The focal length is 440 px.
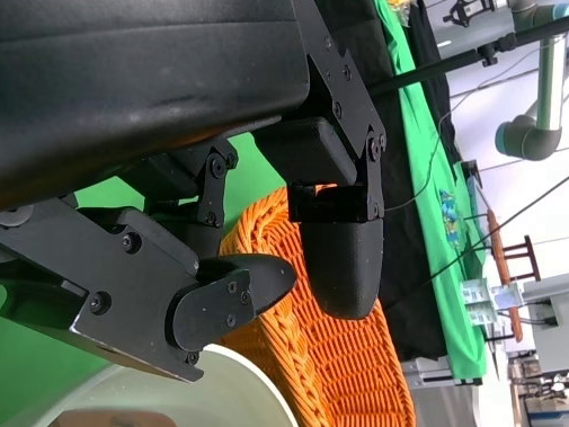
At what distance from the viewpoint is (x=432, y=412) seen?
1122 millimetres

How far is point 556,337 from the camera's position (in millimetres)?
1205

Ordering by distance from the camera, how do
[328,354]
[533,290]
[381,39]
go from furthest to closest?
[533,290], [381,39], [328,354]

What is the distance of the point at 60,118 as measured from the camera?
55 millimetres

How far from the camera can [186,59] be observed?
0.068 meters

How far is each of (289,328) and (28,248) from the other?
215 mm

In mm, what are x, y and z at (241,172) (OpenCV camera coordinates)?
(-41, -39, 437)

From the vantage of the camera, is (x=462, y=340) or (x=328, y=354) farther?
(x=462, y=340)

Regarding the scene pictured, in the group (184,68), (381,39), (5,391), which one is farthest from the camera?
(381,39)

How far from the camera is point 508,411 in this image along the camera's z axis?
4.650ft

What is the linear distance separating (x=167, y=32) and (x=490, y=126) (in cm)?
188.8

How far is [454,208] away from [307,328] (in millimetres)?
726

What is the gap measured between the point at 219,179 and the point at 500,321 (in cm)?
108.7

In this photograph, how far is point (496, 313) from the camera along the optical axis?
3.097 feet

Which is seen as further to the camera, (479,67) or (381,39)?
(479,67)

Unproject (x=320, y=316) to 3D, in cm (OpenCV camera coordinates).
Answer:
(3.6, 10.1, 43.3)

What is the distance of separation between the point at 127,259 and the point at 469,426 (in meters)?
1.206

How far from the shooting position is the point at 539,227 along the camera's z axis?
71.02 inches

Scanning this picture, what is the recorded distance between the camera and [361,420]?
43.0 centimetres

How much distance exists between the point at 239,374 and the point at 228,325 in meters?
0.132

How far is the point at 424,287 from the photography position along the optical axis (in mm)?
935

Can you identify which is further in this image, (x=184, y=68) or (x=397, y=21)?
(x=397, y=21)

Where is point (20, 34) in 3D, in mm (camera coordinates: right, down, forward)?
(-30, -20, 52)
